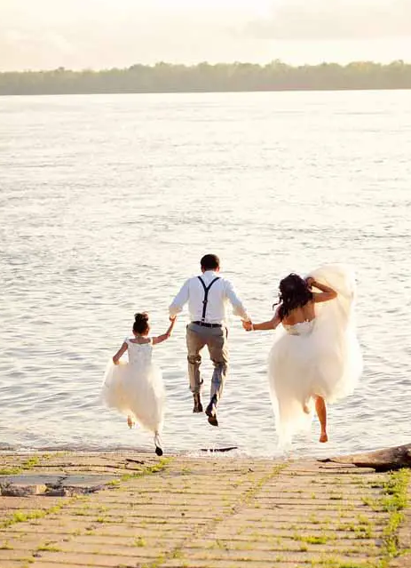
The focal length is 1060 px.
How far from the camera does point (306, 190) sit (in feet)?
187

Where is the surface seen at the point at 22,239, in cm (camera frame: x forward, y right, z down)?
(3797, -654, -159)

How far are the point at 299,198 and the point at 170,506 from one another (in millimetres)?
44826

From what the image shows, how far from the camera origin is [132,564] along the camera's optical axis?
679 centimetres

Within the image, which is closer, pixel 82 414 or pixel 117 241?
pixel 82 414

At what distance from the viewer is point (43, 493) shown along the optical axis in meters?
9.87

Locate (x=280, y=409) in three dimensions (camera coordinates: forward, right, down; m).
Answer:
(12.59, 0.90, 1.49)

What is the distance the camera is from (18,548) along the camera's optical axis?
718 centimetres

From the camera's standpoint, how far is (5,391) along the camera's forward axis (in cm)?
1865

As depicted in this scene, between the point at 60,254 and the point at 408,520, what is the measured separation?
27682 millimetres

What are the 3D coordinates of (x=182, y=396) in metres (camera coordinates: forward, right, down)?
(18.39, -0.40, 1.96)

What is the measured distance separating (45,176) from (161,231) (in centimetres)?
2538

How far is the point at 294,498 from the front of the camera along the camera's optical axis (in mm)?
9344

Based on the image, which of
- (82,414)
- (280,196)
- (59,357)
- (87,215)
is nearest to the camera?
(82,414)

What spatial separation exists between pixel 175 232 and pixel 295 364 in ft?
90.8

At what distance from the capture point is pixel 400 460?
1153cm

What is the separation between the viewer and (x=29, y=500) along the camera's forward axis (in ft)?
30.3

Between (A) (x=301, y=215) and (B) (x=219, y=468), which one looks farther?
(A) (x=301, y=215)

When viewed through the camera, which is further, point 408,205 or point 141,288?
point 408,205

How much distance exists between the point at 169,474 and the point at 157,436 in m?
2.23

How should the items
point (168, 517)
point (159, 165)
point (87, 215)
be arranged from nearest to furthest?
point (168, 517), point (87, 215), point (159, 165)

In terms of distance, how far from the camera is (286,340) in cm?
1224

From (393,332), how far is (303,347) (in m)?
11.6
